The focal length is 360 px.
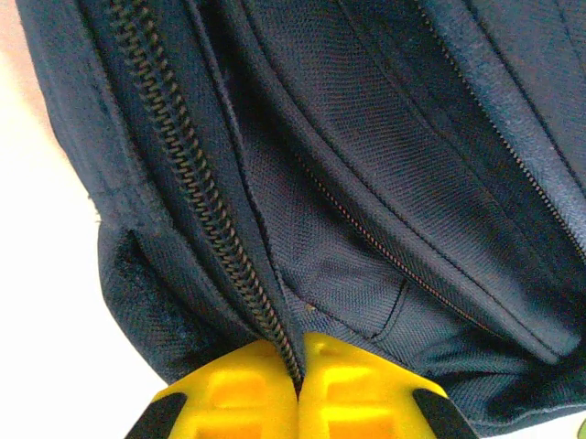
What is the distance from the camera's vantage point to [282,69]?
0.088 m

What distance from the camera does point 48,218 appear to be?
122 millimetres

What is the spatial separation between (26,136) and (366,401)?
0.123 m

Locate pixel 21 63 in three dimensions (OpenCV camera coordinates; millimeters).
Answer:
(-81, -46, 106)

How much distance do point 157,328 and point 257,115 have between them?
0.208 ft

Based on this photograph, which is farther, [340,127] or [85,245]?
[85,245]

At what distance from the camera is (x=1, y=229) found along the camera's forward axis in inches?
4.64

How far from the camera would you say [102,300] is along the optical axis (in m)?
0.138

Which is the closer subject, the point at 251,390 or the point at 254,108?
the point at 251,390

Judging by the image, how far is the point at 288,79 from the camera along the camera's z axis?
89mm

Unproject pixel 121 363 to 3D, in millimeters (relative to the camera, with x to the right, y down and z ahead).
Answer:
(-72, 61, 149)

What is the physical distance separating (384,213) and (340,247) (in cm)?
1.9

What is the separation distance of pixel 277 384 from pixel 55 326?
0.363ft

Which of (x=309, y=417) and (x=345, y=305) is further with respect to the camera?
(x=345, y=305)

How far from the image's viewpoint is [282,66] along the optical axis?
3.45 inches

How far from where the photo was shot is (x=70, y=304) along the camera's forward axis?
0.439 ft

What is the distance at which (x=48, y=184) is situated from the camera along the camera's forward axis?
0.388 feet
